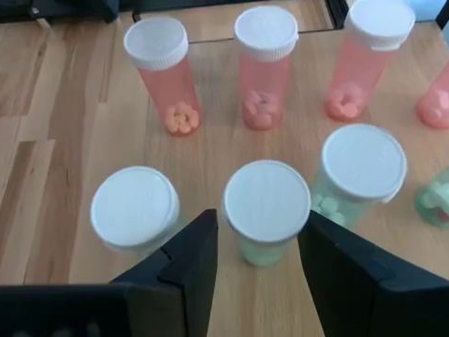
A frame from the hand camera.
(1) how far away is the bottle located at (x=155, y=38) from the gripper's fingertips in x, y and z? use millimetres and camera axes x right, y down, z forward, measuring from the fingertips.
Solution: (-43, -72, 16)
